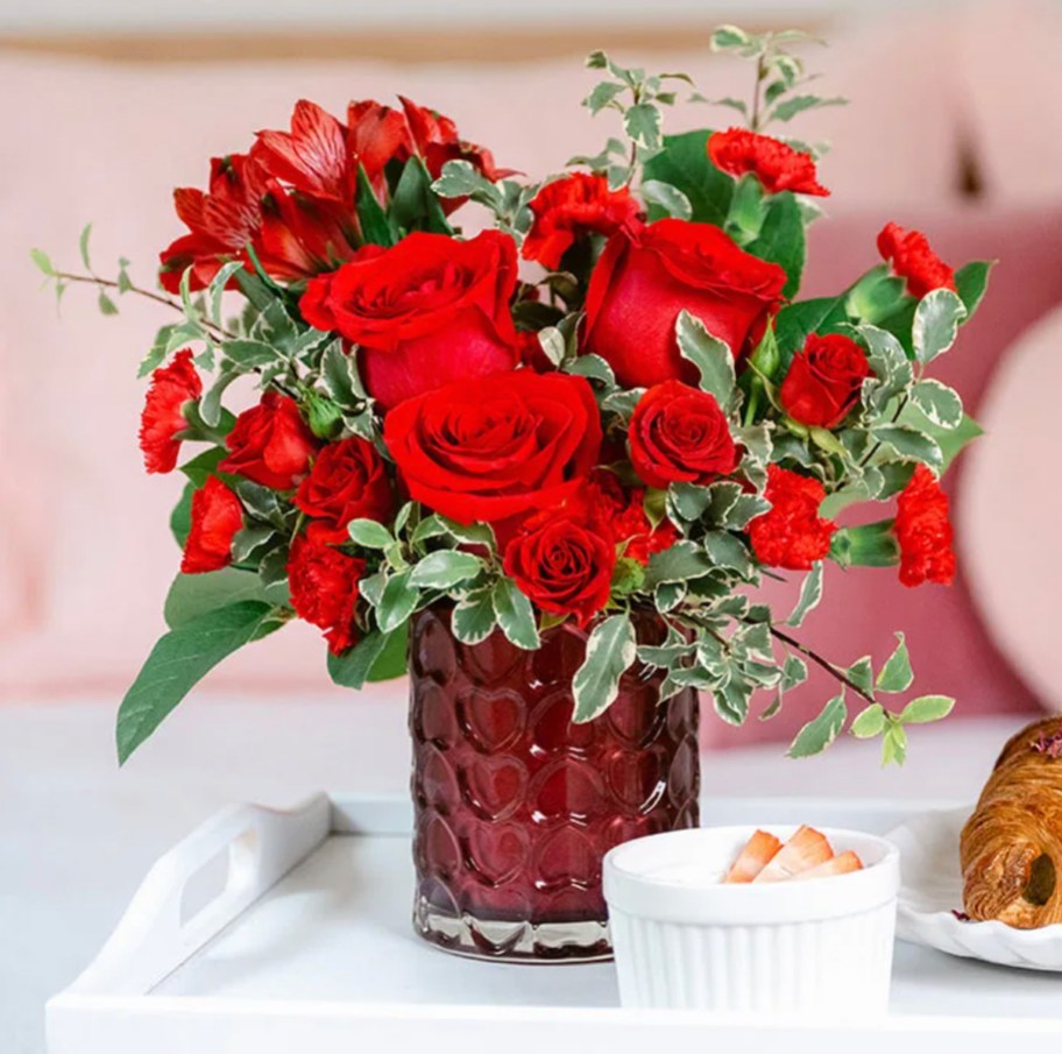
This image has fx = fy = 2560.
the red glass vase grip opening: 4 inches
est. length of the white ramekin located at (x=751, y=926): 3 inches
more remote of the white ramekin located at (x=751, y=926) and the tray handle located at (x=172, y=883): The tray handle
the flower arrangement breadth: 11 inches
